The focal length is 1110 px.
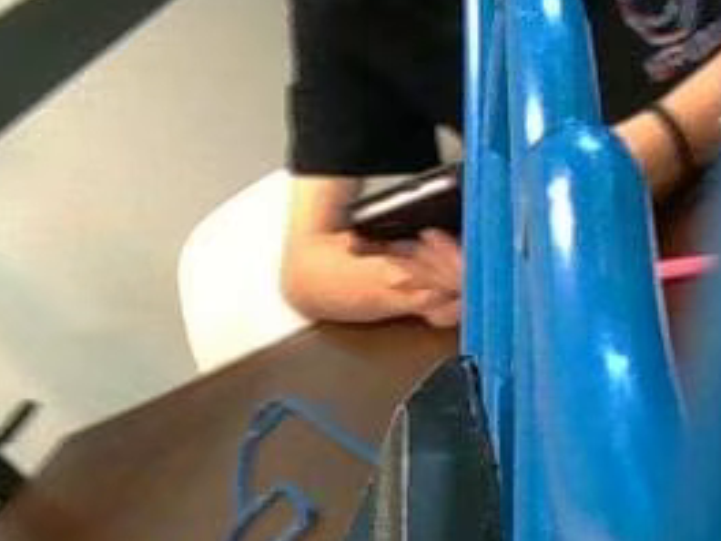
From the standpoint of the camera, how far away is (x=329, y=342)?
2.882 feet

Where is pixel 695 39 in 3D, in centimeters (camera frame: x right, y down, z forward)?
(23.9, -16.6, 77.1)

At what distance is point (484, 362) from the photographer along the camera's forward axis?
0.098 metres

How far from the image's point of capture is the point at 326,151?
92.2 centimetres

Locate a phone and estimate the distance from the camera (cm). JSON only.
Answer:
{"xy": [411, 209], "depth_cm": 58.3}

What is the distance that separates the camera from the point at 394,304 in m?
0.782

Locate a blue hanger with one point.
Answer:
(492, 1)

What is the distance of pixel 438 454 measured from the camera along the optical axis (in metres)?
0.082

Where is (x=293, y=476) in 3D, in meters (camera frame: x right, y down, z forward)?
(-0.041, 0.127, 0.704)

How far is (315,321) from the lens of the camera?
0.929 meters

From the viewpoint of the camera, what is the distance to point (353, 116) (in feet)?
2.979

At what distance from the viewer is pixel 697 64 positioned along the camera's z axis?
778mm
